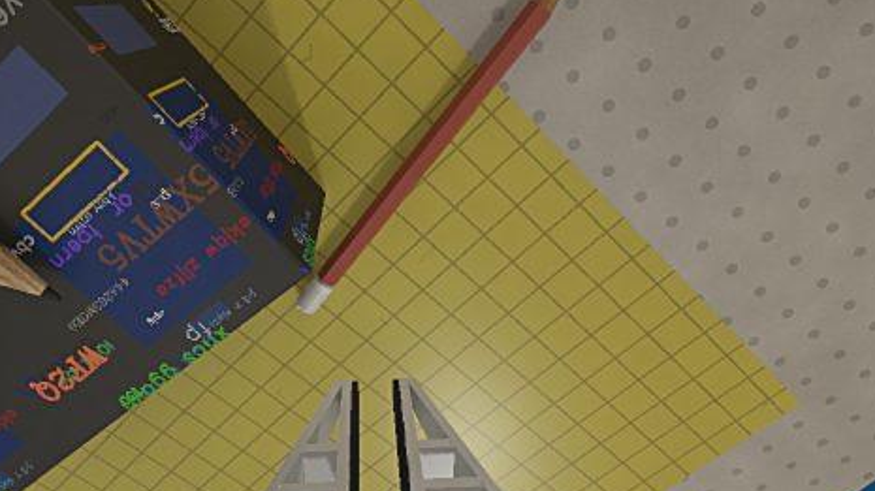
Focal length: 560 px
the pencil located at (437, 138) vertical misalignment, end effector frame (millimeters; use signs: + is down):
-39
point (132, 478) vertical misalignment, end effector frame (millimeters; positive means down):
+114
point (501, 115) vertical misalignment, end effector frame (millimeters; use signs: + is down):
-45
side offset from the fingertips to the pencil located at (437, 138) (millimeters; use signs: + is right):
+21
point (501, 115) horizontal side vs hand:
right
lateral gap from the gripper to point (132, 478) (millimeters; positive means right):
-103
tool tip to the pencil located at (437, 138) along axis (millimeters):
76
